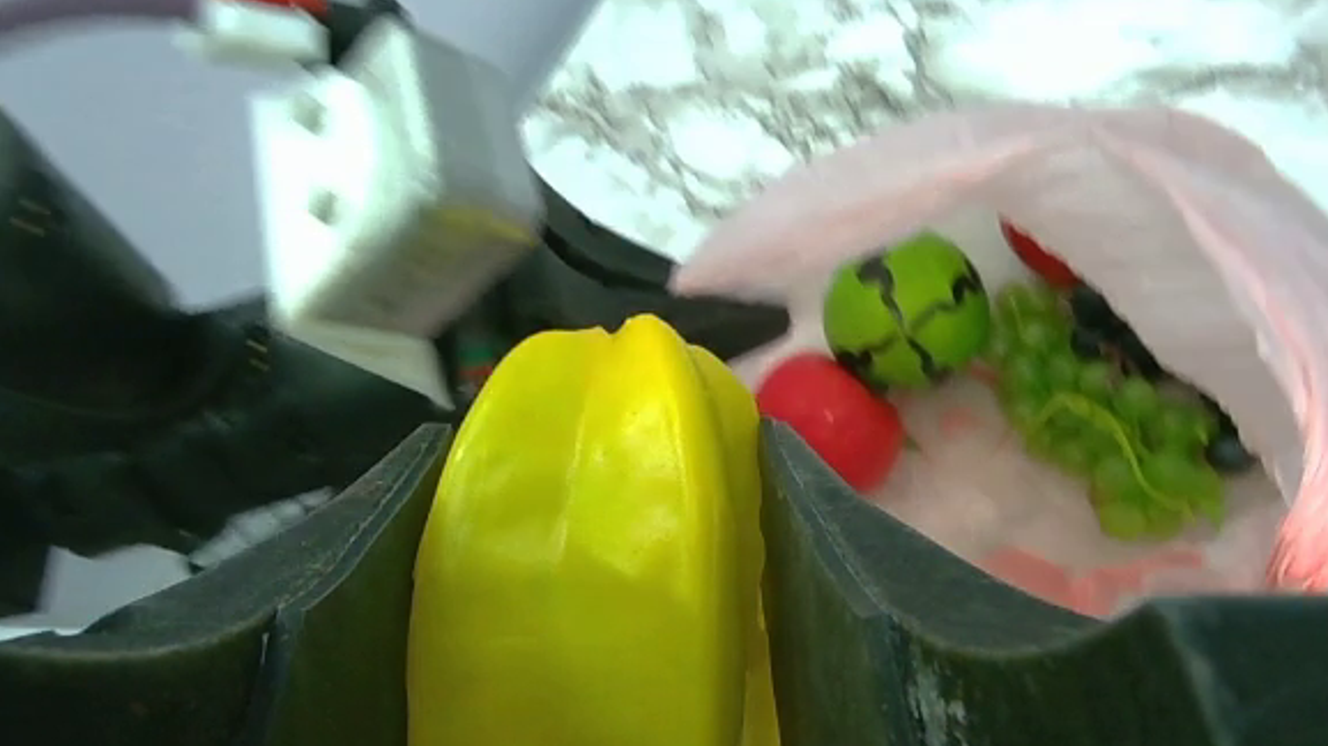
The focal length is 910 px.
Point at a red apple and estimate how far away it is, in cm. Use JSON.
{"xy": [852, 429], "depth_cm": 43.0}
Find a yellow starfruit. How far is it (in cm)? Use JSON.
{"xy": [597, 721], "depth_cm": 9.8}
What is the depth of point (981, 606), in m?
0.074
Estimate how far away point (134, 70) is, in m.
0.595
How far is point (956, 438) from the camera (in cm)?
46.3
